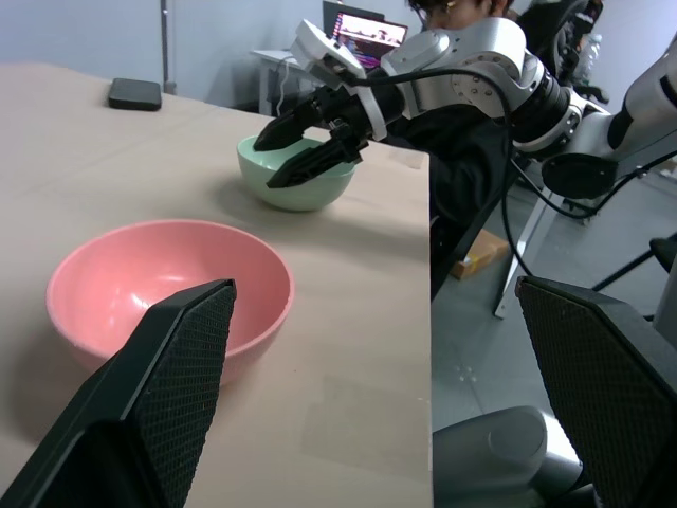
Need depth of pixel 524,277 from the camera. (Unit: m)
0.102
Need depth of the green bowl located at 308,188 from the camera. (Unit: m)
0.419
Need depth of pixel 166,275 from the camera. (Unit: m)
0.312
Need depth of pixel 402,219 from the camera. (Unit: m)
0.483
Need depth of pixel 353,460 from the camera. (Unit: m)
0.229
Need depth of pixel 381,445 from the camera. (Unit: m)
0.241
